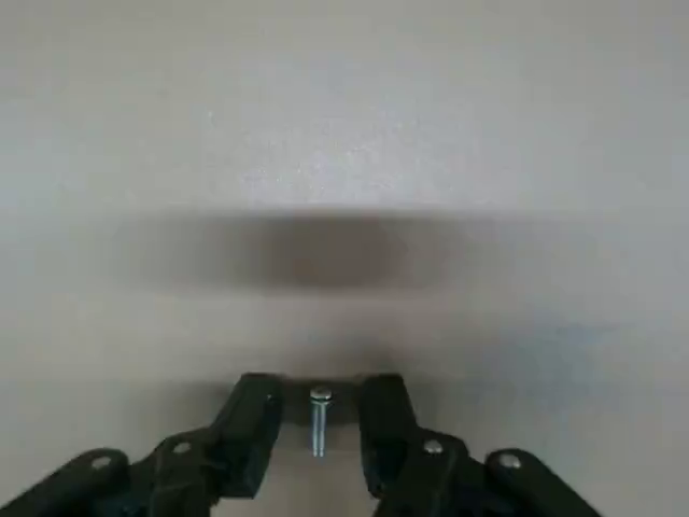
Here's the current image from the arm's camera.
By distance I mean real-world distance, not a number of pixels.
Compute the norm of the vector from point (346, 131) to point (276, 500).
~14.8 centimeters
Compute the depth of point (388, 248) in camera coordinates.
~15.7 centimeters
Point to a screw.
(320, 421)
